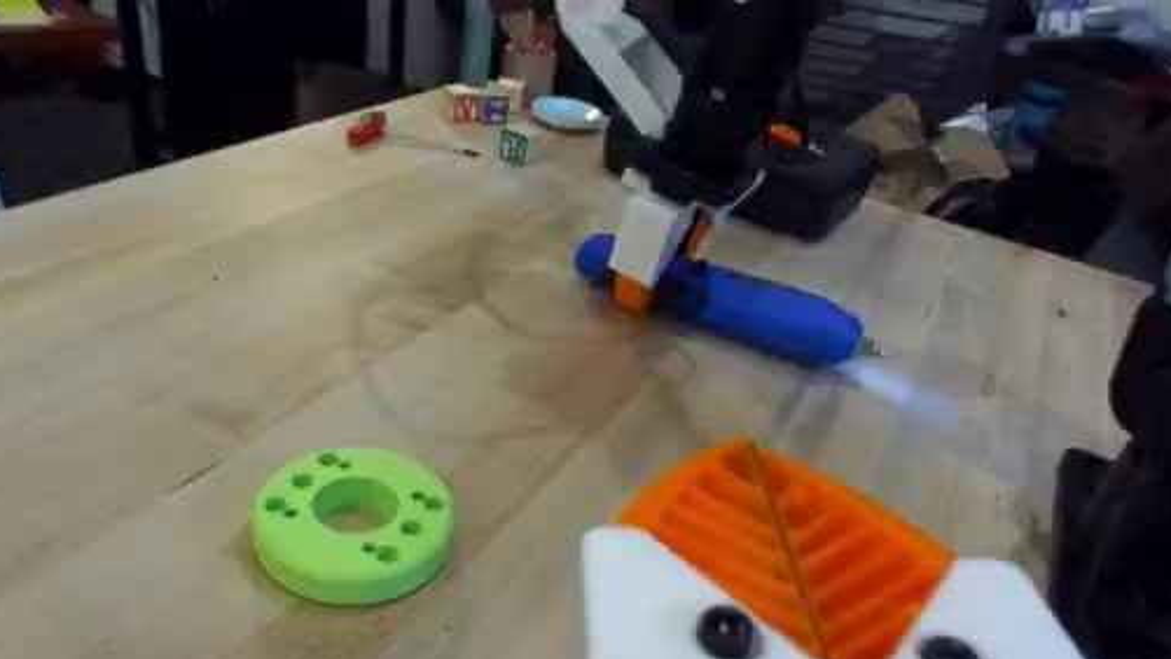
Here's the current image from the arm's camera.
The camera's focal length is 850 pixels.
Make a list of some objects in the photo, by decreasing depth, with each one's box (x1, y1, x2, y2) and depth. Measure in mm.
blue white plate: [531, 96, 608, 131], 930 mm
wooden alphabet block: [481, 93, 510, 126], 902 mm
wooden alphabet block: [444, 84, 484, 124], 893 mm
red screwdriver: [346, 110, 479, 157], 819 mm
wooden alphabet block: [500, 124, 545, 166], 811 mm
green plastic disc: [250, 449, 453, 605], 393 mm

